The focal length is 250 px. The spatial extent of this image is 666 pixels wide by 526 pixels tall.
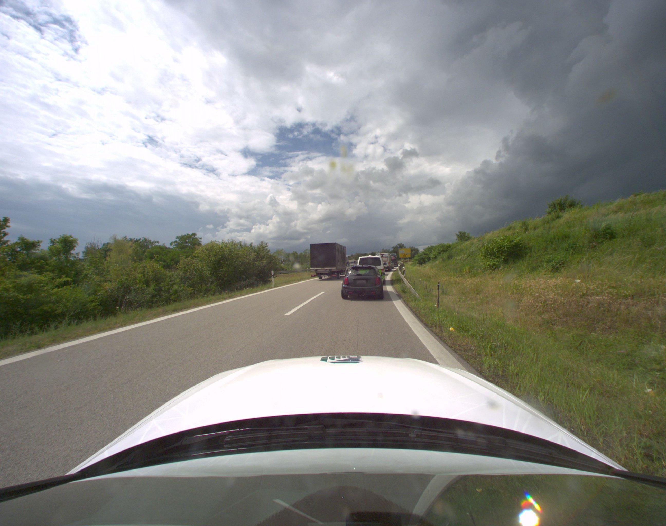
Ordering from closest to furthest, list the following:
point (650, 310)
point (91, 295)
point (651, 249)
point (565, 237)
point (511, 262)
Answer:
point (650, 310) → point (651, 249) → point (91, 295) → point (565, 237) → point (511, 262)

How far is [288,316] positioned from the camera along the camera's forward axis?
24.1 ft

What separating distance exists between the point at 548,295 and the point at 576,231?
11.7 metres

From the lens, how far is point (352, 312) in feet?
25.1

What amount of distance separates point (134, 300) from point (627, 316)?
19024mm

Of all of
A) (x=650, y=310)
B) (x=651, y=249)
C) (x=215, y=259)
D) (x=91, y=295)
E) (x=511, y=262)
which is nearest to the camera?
(x=650, y=310)

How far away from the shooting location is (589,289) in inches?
264

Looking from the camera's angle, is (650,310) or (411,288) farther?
(411,288)

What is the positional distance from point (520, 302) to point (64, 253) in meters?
19.8

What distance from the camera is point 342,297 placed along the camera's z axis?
1029 centimetres

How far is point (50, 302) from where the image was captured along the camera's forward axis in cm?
940

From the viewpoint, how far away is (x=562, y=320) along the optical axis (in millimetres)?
5902

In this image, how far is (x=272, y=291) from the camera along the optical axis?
14369 millimetres

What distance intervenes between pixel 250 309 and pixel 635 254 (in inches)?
598

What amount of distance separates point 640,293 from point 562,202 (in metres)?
44.2

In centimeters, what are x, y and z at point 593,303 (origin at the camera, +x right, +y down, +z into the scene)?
(601, 98, 585)

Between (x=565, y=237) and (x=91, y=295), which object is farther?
(x=565, y=237)

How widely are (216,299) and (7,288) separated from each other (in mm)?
6297

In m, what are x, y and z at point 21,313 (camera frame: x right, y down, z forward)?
(-10.97, 1.77, 8.64)

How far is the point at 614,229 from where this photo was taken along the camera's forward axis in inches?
485

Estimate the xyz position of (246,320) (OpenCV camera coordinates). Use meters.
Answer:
(-2.48, 1.60, 6.80)

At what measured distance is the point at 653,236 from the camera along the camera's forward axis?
10.2 m
